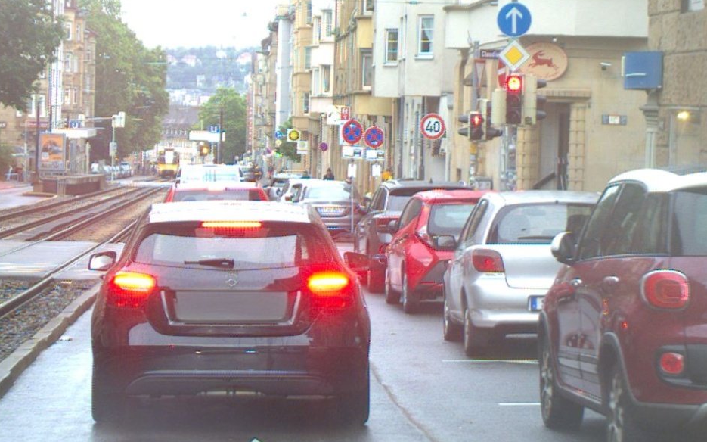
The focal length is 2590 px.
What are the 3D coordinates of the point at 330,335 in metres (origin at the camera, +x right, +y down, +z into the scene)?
(-0.14, 0.69, 15.74)

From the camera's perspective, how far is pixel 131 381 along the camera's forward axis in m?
15.7

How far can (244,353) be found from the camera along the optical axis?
15639 millimetres

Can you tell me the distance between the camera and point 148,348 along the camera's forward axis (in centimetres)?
1569

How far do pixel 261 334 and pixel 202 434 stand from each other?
28.3 inches

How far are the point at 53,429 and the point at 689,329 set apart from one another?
4.45m

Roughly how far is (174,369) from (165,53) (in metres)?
1.90

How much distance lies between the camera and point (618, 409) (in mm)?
13560

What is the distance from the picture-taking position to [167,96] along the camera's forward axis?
1566 cm

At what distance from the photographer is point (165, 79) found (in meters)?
15.6

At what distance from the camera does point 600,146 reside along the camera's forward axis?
5594 centimetres

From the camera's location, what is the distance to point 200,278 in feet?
51.6

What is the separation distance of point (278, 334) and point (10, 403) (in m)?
2.58

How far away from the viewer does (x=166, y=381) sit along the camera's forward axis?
15.6 meters

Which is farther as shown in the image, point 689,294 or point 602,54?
point 602,54

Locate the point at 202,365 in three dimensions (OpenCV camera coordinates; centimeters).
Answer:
(-91, 86, 1557)

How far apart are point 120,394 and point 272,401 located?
0.93 meters

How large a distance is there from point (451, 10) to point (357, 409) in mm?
63289

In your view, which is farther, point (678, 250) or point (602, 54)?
point (602, 54)

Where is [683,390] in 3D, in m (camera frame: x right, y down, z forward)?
(1.69, 0.86, 13.39)
